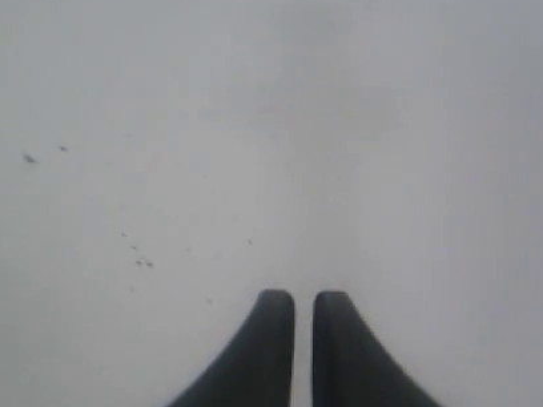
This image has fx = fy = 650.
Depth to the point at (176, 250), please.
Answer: 609 millimetres
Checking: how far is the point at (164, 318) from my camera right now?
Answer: 637 millimetres
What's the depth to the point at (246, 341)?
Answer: 98 millimetres
